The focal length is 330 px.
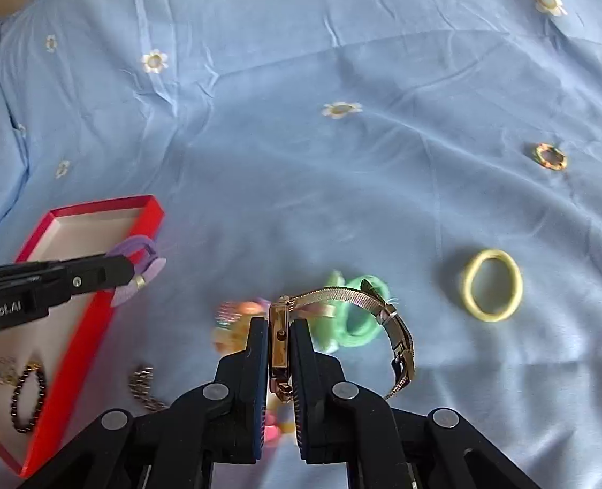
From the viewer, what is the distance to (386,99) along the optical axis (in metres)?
0.332

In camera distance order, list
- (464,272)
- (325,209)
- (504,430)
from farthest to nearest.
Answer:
1. (325,209)
2. (464,272)
3. (504,430)

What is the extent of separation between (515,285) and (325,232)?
135mm

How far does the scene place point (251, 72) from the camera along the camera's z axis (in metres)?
0.425

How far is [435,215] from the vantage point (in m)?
0.207

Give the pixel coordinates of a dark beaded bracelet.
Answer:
(29, 391)

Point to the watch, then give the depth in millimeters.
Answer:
(281,348), 116 millimeters

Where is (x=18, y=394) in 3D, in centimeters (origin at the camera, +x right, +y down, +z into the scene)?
(-26.5, 14.6, 20.2)

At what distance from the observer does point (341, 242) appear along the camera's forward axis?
0.747 feet

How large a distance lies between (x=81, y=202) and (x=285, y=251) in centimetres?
40.5

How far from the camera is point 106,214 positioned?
0.332 m

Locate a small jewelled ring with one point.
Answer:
[550, 156]

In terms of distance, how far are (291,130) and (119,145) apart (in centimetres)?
34.8

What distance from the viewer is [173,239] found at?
0.298 m

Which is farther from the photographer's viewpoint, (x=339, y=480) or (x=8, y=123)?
(x=8, y=123)

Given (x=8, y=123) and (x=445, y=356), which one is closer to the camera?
(x=445, y=356)

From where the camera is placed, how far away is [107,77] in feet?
1.544

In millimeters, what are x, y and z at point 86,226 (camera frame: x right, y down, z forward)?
(-265, -23, 346)

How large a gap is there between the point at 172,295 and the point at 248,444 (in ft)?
0.669

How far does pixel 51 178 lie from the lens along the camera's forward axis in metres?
0.555
